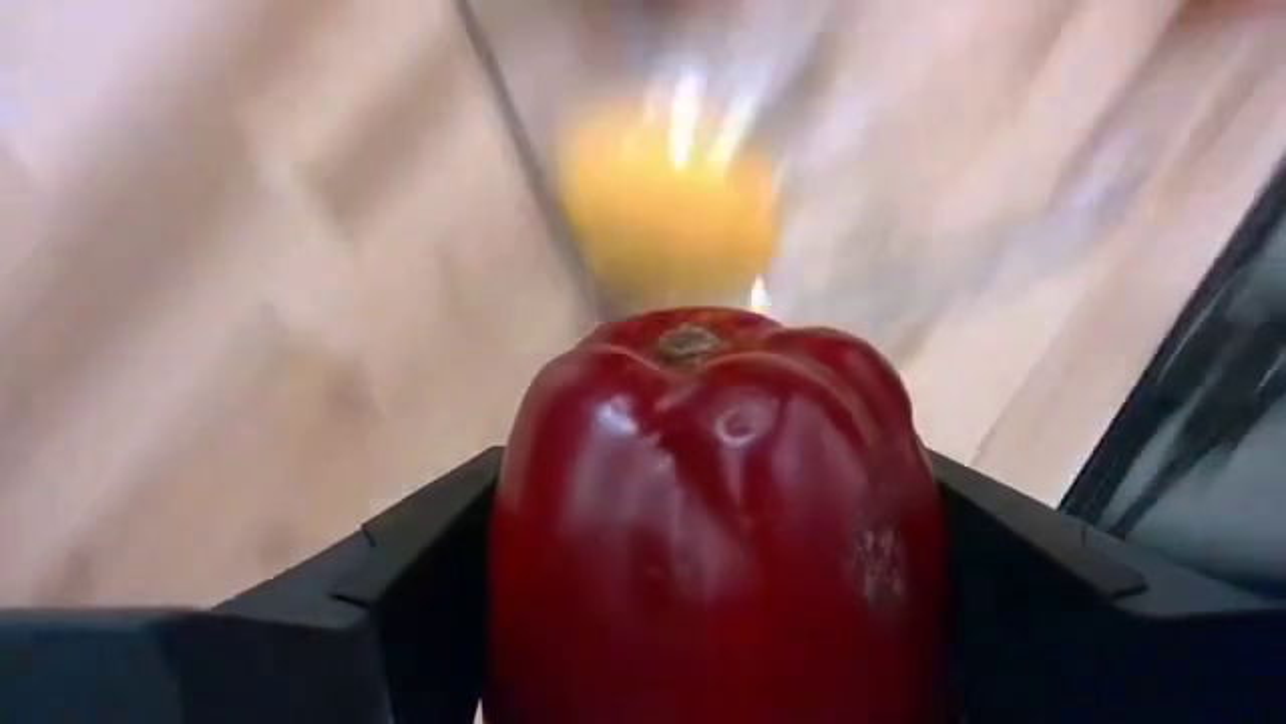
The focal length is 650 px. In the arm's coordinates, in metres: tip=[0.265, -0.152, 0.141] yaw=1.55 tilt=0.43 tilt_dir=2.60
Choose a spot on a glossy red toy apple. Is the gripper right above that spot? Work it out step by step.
Glossy red toy apple: pixel (716, 527)
Going straight down, the gripper lands at: (707, 481)
Error right in the image ~ -0.012 m
Error up in the image ~ 0.002 m
Image right, in the arm's axes = (cos(yaw), sin(yaw)) = (cos(1.55), sin(1.55)) = (0.021, 1.000)
Image up, in the arm's axes = (-sin(yaw), cos(yaw)) = (-1.000, 0.021)
Move = error right * image right + error up * image up = -0.012 * (0.021, 1.000) + 0.002 * (-1.000, 0.021) = (-0.002, -0.012) m
Goal = tip + move = (0.265, -0.152) + (-0.002, -0.012) = (0.263, -0.164) m
Length of the move = sqrt((-0.002)**2 + (-0.012)**2) = 0.012 m
Lined up (within 0.02 m)? 0.012 < 0.02, so yes
